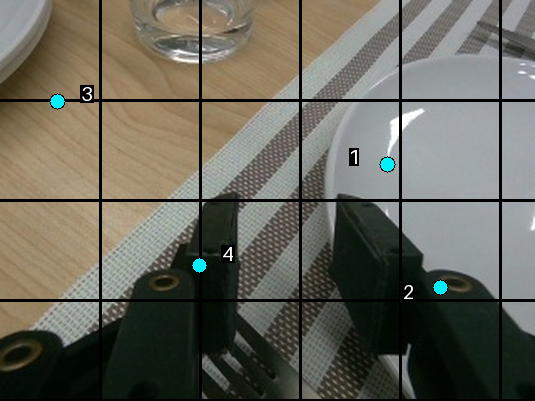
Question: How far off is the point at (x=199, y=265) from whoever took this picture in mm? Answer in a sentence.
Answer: The point at (x=199, y=265) lies at roughly 73 millimetres from the camera.

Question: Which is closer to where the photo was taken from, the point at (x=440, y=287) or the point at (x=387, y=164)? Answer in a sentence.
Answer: The nearer to the camera, of the point at (x=440, y=287) and the point at (x=387, y=164), is the point at (x=440, y=287).

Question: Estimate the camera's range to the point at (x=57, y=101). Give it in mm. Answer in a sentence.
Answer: The distance from the camera to the point at (x=57, y=101) comes out to 160 millimetres.

